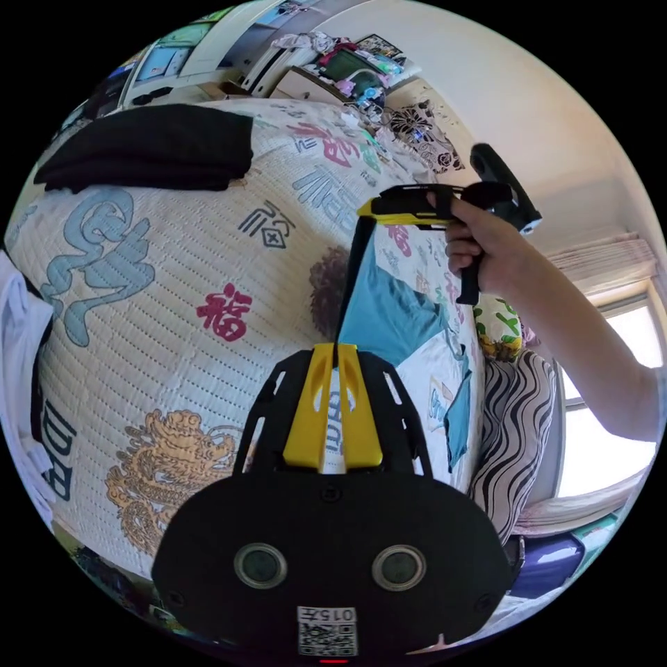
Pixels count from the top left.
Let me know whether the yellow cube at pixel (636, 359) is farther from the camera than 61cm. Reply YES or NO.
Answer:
I don't see a yellow cube.
what is distance of the spot at pixel (173, 385) to the camera
[cm] Reply in plain English.
Answer:
Estimated at 11.3cm.
The spot at pixel (303, 315) or the spot at pixel (201, 381), farther from camera? Reply in plain English.
Answer:
The spot at pixel (303, 315) sits farther back.
Distance of the sleeve at pixel (388, 313) from the lens? [cm] Reply in plain English.
Answer:
Close to 29.3cm.
